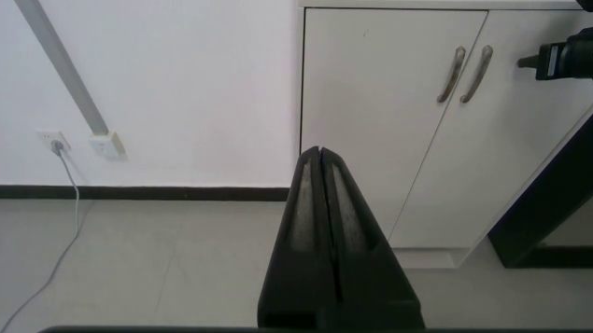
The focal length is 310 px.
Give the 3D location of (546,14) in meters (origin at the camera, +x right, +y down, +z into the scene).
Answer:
(0.330, -0.201, 0.408)

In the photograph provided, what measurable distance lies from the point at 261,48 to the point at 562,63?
0.555 m

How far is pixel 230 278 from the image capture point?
905 millimetres

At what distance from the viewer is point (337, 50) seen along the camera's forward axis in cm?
42.6

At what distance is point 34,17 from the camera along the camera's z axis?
65.6 cm

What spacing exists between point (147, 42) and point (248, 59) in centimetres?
23.4

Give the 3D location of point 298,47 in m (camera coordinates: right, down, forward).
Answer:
(0.002, -0.159, 0.411)

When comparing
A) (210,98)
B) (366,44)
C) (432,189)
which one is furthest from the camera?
(210,98)

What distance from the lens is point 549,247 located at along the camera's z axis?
2.939 ft

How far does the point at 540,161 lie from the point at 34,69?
1162mm

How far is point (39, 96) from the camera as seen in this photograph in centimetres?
81.0

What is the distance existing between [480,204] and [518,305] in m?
0.417

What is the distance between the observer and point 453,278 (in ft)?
3.033

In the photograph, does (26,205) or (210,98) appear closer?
(210,98)

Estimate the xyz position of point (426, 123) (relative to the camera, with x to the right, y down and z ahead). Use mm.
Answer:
(224, -74, 532)

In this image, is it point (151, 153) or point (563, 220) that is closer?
point (563, 220)

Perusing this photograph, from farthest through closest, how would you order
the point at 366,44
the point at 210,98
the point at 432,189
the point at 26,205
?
the point at 26,205
the point at 210,98
the point at 432,189
the point at 366,44

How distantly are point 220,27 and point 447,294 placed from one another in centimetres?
94.1

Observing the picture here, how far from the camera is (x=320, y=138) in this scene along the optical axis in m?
0.539

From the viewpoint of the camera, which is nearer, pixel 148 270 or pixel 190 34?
pixel 190 34

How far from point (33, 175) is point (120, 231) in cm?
35.5

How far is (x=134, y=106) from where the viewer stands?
826 millimetres

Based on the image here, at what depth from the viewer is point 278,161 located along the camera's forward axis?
976 mm
